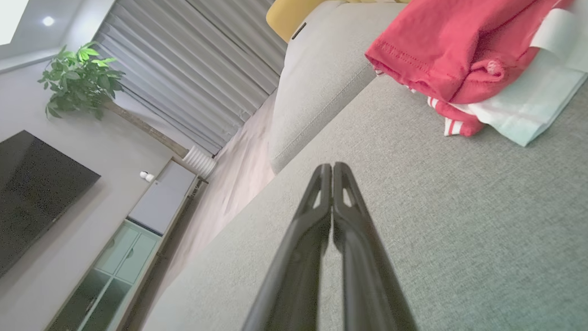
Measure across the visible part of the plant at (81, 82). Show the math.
Actual span: about 81.0 cm
Edge pixels: (51, 116), (104, 57)
Apparent span = sqrt((104 - 51)^2 + (116 - 57)^2) = 79 px
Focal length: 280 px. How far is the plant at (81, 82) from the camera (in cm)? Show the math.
Depth = focal length * actual span / apparent span = 280 * 81.0 / 79 = 287.1 cm
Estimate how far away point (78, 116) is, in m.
2.90
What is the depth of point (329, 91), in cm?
67.5
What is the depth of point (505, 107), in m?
0.18
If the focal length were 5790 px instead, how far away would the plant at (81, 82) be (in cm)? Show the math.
Depth = focal length * actual span / apparent span = 5790 * 81.0 / 79 = 5936.6 cm
